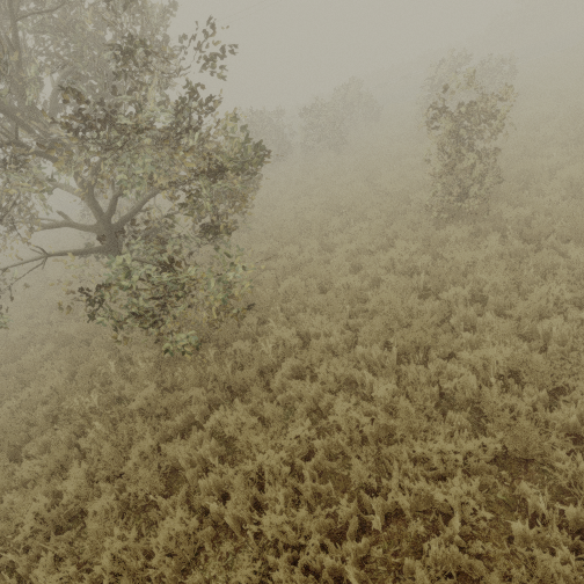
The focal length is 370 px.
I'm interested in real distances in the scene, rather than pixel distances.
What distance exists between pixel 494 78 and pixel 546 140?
815 cm

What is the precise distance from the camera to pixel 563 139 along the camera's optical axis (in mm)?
11610

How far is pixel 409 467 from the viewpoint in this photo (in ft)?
14.7

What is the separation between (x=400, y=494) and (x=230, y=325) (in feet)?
15.4

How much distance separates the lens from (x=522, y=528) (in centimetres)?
381

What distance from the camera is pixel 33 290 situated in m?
15.4

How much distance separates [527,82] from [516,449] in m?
20.1

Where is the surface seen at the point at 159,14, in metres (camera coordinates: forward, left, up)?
(9.78, 3.63, 7.51)

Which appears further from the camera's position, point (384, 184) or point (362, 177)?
point (362, 177)

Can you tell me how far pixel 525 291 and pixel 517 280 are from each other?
294mm

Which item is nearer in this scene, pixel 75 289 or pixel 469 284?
pixel 469 284

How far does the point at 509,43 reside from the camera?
110 ft

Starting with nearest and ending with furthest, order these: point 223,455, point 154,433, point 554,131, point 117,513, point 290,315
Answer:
point 117,513 → point 223,455 → point 154,433 → point 290,315 → point 554,131

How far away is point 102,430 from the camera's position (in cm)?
637

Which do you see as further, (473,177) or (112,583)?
(473,177)

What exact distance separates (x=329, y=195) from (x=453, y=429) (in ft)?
34.1

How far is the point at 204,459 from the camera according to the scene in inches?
222

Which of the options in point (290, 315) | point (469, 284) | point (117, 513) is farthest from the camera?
point (290, 315)

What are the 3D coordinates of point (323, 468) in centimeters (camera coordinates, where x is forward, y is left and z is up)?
(515, -41, -243)

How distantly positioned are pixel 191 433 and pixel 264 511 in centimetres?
225

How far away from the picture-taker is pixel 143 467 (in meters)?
5.49

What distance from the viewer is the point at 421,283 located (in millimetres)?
7771

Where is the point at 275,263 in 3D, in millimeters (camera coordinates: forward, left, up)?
(10654, 531, 813)
